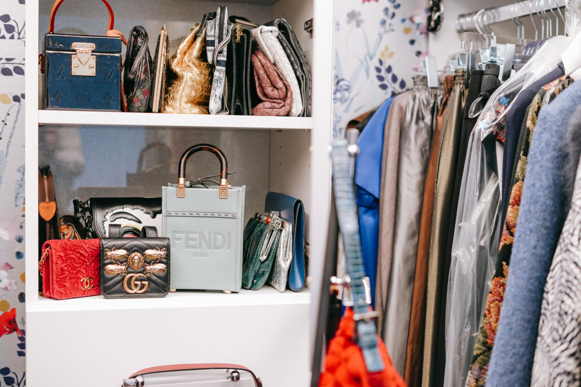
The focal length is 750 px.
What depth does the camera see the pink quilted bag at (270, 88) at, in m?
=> 1.503 m
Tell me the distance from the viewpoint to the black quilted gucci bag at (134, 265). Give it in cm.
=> 142.5 cm
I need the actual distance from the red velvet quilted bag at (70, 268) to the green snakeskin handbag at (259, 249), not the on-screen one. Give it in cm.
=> 37.0 cm
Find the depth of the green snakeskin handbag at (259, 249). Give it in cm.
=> 151.7 cm
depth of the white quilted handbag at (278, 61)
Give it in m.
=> 1.502 m
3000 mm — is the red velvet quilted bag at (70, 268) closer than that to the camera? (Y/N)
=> Y
